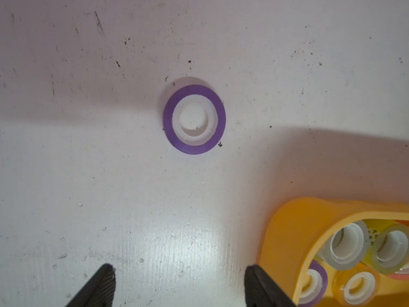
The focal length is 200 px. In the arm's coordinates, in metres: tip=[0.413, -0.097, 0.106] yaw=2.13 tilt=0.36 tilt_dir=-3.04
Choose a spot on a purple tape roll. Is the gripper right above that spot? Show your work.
Purple tape roll: pixel (194, 119)
Going straight down, the gripper lands at: (161, 206)
Error right in the picture ≈ 0.030 m
Error up in the picture ≈ 0.074 m
Picture right, in the arm's axes = (cos(yaw), sin(yaw)) = (cos(2.13), sin(2.13)) = (-0.531, 0.848)
Picture up, in the arm's axes = (-sin(yaw), cos(yaw)) = (-0.848, -0.531)
Move = error right × picture right + error up × picture up = 0.030 × (-0.531, 0.848) + 0.074 × (-0.848, -0.531) = (-0.079, -0.014) m
Target = tip + move = (0.413, -0.097) + (-0.079, -0.014) = (0.334, -0.111) m
Distance to move = √((-0.079)² + (-0.014)²) = 0.080 m
Lined up (within 0.02 m)? 0.080 ≥ 0.02, so no
